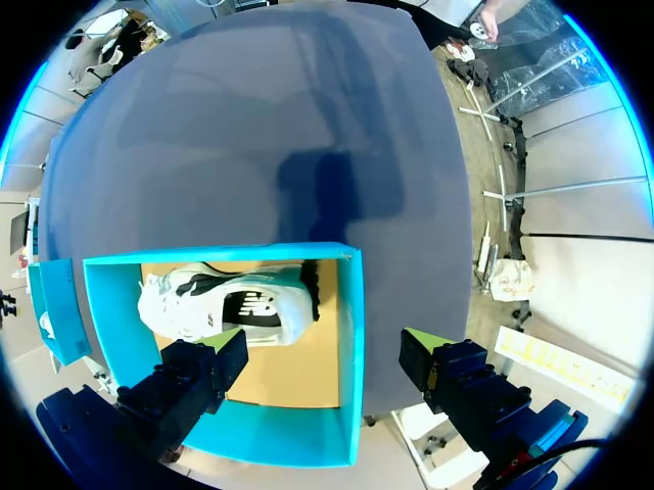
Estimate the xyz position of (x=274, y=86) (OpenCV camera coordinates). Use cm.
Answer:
(-8.8, -28.2, 28.6)

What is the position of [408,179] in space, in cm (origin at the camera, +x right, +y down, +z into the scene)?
(12.7, -10.9, 30.3)

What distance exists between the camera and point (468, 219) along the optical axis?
0.311 meters

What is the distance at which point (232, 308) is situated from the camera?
0.256 m

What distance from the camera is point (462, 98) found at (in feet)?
3.410

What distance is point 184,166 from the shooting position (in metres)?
0.290

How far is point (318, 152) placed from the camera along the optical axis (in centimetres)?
29.7

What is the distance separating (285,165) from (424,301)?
301 mm

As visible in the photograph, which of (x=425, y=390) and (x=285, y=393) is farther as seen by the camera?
(x=285, y=393)

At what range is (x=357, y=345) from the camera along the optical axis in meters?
0.169

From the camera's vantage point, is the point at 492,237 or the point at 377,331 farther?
the point at 492,237

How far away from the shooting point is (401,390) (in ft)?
1.072

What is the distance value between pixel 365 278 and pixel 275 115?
11.44 inches

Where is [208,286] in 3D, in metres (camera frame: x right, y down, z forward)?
(-0.136, 0.043, 0.224)

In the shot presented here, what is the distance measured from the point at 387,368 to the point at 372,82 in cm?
50.2

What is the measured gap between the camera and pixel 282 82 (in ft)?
0.939

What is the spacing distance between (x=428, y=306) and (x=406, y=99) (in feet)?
1.185

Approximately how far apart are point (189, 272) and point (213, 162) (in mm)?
174

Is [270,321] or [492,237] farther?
[492,237]

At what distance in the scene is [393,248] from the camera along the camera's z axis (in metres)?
0.308

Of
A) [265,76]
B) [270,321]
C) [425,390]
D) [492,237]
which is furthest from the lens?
[492,237]

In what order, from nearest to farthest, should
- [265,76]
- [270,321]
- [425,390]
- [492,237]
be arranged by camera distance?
1. [425,390]
2. [270,321]
3. [265,76]
4. [492,237]

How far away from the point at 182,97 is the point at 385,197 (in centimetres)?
44.1
